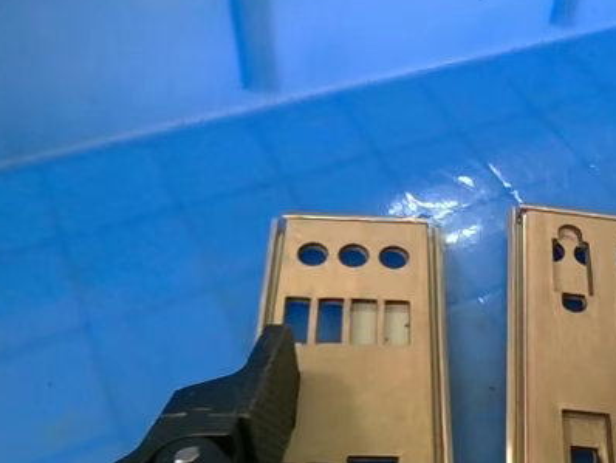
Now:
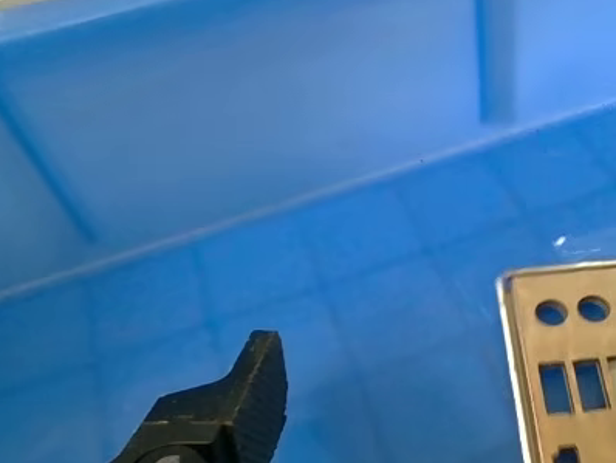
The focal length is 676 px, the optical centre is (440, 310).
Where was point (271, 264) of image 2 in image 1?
[13, 216]
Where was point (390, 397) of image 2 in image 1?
[126, 343]
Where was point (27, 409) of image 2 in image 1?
out of view
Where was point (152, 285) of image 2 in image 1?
out of view
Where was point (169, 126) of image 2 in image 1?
out of view
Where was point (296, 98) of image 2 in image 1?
[34, 44]
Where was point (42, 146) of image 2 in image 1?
out of view
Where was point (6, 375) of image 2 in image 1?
out of view
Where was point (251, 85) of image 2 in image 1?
out of view
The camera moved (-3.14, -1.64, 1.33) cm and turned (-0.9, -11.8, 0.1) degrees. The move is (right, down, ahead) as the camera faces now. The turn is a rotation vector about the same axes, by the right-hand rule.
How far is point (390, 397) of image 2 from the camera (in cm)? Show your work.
Same point in image 1: (126, 343)
Lens distortion: small
Corrected for the turn = (126, 343) rotated by (0.9, 11.8, -0.1) degrees = (283, 331)
Disparity in x = 283 - 390 = -107 px
Pixels from centre = 283 - 440 = -157 px
Depth = (focal length * move right - pixels from centre * move ahead) / disparity = (676 * (-3.14) - (-157) * 1.33) / (-107) = (-2122.64 - (-208.81)) / (-107) = -1913.83 / (-107) = 17.9 cm
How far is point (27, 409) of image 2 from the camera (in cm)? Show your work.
Same point in image 1: out of view, so can't triangulate
Depth ~ 17.7 cm
